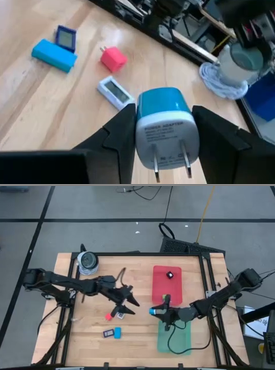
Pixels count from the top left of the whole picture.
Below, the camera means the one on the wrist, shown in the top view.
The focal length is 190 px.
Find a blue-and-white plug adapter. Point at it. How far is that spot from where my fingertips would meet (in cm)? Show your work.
Where the fingertips would meet: at (163, 111), depth ~ 10.9 cm
Blue-and-white plug adapter: at (166, 124), depth ~ 8.2 cm
Forward = object depth - fingertip depth = 8.2 - 10.9 = -2.7 cm
Right of the fingertips ~ -0.1 cm
Down from the fingertips ~ 0.1 cm
Total distance = sqrt(forward**2 + right**2 + down**2) = sqrt((-2.7)**2 + (-0.1)**2 + 0.1**2) = 2.7 cm
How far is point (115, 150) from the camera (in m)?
0.058
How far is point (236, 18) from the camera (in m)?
0.186
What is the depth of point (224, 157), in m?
0.067
